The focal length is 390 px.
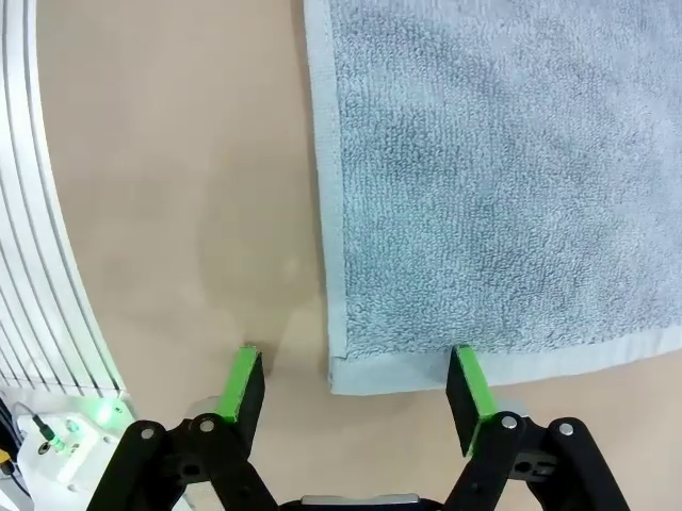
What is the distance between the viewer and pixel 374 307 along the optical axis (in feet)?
0.457

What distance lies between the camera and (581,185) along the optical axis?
12.1cm

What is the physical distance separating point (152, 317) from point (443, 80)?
0.138 meters

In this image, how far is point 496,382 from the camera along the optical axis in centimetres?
15.6

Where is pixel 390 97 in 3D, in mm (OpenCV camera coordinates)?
(15, -51, 111)

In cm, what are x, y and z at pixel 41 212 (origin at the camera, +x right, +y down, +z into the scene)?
(-26.2, -4.3, 26.0)

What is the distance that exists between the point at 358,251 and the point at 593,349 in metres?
0.121

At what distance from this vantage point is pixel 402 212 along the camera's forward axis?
4.95 inches

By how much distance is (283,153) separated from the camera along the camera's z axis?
0.118 m

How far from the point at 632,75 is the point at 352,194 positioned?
0.117 meters

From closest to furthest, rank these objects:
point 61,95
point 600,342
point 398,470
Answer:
point 61,95 → point 600,342 → point 398,470

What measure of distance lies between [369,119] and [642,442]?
0.897 feet

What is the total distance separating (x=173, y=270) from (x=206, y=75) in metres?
0.071

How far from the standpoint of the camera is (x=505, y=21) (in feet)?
0.326

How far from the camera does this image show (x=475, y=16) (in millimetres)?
99

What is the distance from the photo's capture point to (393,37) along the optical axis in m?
0.103

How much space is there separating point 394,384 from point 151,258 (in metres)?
0.109

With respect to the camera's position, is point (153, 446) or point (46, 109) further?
point (46, 109)

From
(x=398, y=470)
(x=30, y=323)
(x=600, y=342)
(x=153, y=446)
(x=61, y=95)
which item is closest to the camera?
(x=153, y=446)

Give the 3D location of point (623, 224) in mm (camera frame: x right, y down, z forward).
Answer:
(113, -15, 127)

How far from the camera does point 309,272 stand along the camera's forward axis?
0.441 ft

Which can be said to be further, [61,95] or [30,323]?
[30,323]

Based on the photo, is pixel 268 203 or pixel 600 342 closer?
pixel 268 203
